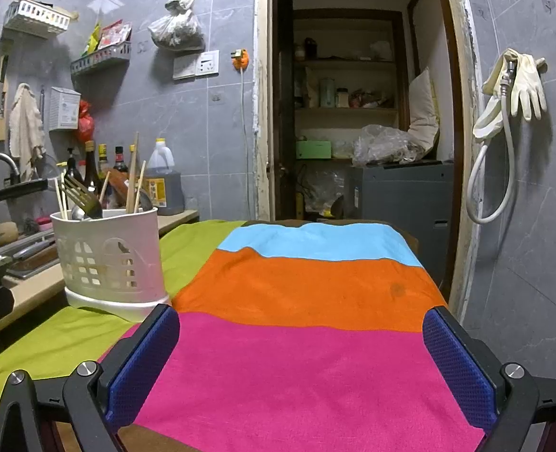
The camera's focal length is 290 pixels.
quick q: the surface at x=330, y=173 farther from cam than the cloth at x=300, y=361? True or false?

true

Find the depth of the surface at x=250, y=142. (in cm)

approximately 91.5 cm

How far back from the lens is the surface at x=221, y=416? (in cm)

approximately 17.8 cm

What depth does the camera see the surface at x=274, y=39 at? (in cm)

approximately 88.3 cm

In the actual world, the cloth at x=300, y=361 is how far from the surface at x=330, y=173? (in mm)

approximately 1968 mm

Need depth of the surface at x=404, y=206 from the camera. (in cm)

approximately 122.8 cm

